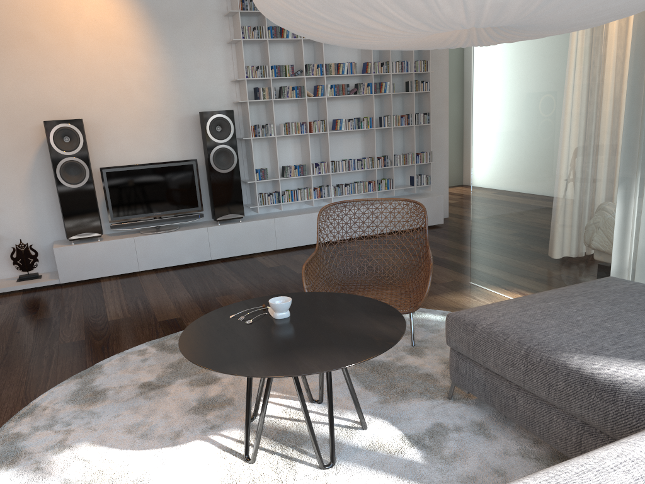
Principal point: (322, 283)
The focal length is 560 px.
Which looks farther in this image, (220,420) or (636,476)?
(220,420)

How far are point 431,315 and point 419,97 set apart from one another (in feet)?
11.1

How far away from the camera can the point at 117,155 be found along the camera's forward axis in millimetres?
4938

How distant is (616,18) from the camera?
1.77 metres

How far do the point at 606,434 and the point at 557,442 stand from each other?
0.66 ft

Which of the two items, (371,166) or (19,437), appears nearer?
(19,437)

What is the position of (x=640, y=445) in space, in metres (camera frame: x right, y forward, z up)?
(0.76, 1.34, -0.39)

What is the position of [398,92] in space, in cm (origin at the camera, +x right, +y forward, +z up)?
(80, 587, 202)

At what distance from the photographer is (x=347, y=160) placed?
5.61 metres

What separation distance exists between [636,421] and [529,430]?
0.47 meters

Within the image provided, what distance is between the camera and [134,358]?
121 inches

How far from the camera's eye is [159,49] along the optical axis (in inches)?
192

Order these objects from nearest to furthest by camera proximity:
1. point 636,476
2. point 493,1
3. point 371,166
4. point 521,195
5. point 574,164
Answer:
point 636,476, point 493,1, point 574,164, point 521,195, point 371,166

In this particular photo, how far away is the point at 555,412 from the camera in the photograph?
1.84 meters

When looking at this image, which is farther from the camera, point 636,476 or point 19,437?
point 19,437

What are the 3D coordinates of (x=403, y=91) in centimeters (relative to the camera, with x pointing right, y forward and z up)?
(85, 587, 202)

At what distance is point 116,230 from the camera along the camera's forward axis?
509 cm

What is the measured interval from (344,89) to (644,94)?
327 cm

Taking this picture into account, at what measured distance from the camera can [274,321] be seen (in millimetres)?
2173

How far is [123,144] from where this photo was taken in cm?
494

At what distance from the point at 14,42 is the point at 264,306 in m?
3.67

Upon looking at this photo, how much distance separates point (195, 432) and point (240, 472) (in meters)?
0.37

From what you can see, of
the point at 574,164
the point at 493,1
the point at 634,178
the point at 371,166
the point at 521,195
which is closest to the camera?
the point at 493,1
